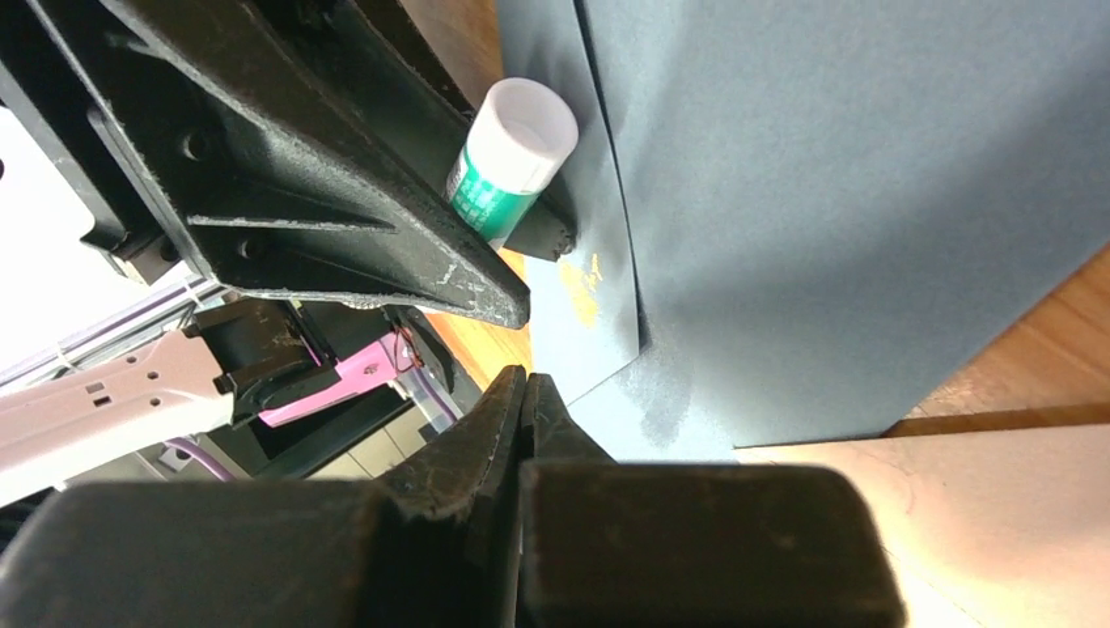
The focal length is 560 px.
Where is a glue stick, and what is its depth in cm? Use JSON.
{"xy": [521, 138], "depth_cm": 10.5}
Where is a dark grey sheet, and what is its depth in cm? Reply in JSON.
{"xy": [861, 143], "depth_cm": 7.2}
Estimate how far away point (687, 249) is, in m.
0.114
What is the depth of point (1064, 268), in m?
0.061
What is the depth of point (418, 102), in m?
0.131
